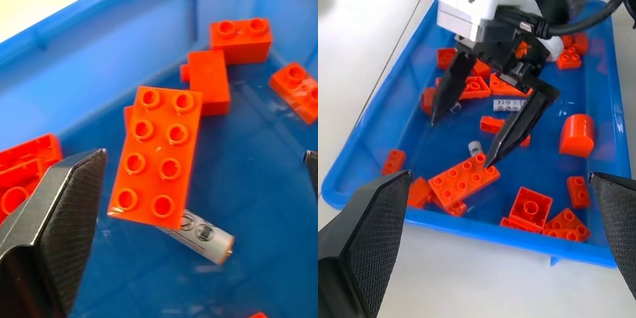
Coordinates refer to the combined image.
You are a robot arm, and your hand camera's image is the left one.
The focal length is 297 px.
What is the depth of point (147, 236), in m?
0.137
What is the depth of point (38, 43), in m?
0.117
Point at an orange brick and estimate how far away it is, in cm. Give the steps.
Pixel: (155, 153)
Endpoints: (144, 222), (166, 88)
Size in pixels = √((166 - 144)² + (222 - 88)²) = 136 px
Real size ≈ 6.2 cm
Distance from the camera = focal length · real size / size in pixels = 297 · 6.2 / 136 = 13.5 cm
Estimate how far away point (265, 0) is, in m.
0.146
